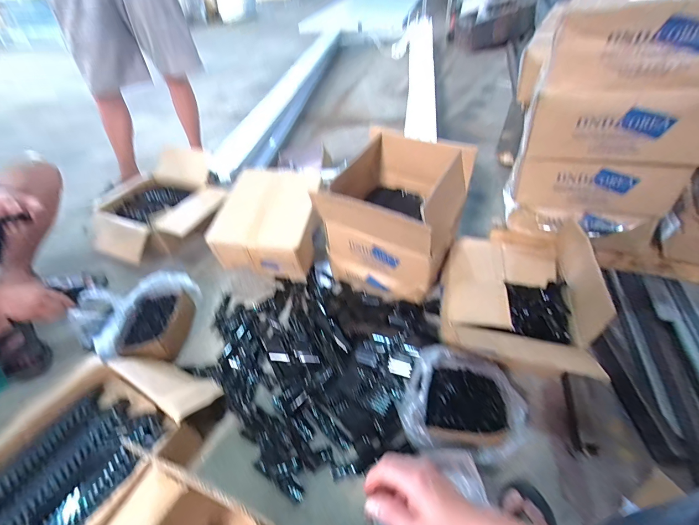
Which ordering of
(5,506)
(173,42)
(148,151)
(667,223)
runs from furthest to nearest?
(148,151)
(173,42)
(667,223)
(5,506)

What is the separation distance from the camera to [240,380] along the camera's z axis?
83.5 centimetres

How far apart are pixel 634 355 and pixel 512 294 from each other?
0.30m

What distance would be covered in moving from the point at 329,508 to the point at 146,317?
2.309 feet

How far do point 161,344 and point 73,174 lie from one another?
1.39 metres

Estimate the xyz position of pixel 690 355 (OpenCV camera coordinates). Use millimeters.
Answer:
(777, 211, 738)

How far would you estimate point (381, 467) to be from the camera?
15.20 inches

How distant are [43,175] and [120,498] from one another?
980 mm

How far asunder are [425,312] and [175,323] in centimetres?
72.0

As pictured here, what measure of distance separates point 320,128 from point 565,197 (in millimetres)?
1425

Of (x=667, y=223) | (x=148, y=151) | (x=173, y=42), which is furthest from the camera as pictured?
(x=148, y=151)

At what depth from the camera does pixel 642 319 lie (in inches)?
31.70

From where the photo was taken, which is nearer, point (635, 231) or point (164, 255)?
point (635, 231)

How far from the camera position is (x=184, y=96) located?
1.43m

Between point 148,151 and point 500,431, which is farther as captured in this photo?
point 148,151

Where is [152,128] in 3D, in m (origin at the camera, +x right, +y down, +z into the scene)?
(-0.892, -0.607, 1.466)

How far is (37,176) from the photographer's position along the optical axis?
991 millimetres

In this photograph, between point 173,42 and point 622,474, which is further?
point 173,42

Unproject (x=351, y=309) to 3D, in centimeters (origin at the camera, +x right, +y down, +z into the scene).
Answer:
(0.6, 13.6, 93.1)

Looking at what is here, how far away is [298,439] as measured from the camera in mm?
732

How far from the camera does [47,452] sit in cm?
67.5

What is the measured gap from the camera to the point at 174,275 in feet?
3.39

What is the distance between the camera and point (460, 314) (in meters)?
0.82
